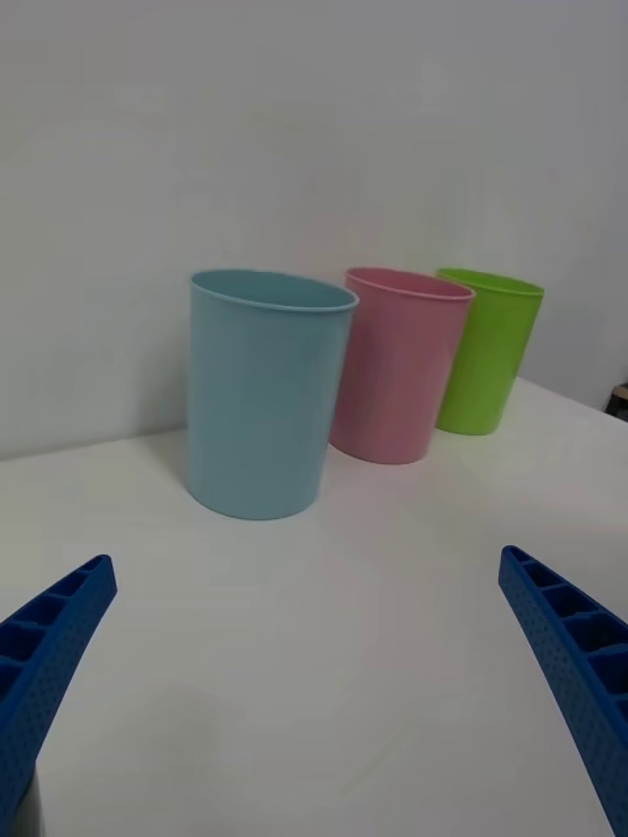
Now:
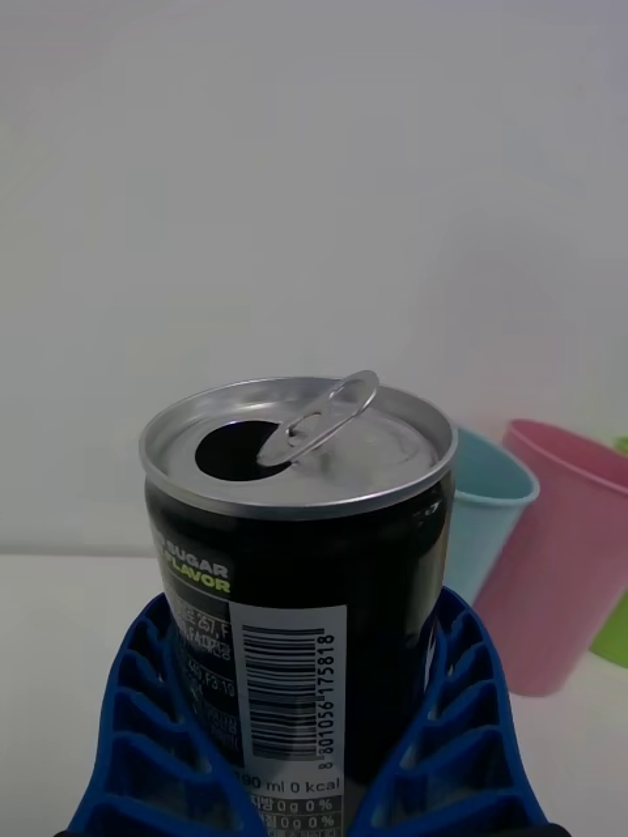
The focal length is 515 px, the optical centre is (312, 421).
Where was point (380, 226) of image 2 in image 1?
[204, 126]
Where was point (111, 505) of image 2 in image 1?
[47, 403]
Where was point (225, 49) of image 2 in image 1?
out of view
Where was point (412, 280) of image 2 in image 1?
[242, 167]
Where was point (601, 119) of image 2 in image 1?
[361, 2]
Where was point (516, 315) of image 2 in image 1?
[333, 183]
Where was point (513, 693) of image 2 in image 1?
[386, 464]
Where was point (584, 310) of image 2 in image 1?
[386, 169]
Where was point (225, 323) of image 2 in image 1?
[98, 231]
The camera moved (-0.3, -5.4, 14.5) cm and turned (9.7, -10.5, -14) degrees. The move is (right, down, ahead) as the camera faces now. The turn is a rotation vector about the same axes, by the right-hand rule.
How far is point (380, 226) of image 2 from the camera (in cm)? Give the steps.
Same point in image 1: (204, 126)
Lens distortion: small
With the camera's turn undone = (204, 126) rotated by (-9.7, 10.5, 14) degrees = (361, 229)
Shift in x = 361 − 380 = -19 px
Pixels from centre = 361 − 312 = 49 px
Depth = (focal length × move right − pixels from centre × move ahead) ÷ shift = (515 × (-0.3) − 49 × 14.5) ÷ (-19) = (-154.5 − 710.5) ÷ (-19) = -865 ÷ (-19) = 45.5 cm
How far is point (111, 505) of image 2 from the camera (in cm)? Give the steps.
Same point in image 1: (47, 403)
Lens distortion: small
With the camera's turn undone = (47, 403) rotated by (-9.7, 10.5, 14) degrees = (158, 440)
Shift in y = 440 − 505 = -65 px
Pixels from centre = 440 − 421 = 19 px
Depth = (focal length × move down − pixels from centre × move ahead) ÷ shift = (515 × (-5.4) − 19 × 14.5) ÷ (-65) = (-2781 − 275.5) ÷ (-65) = -3056.5 ÷ (-65) = 47.0 cm
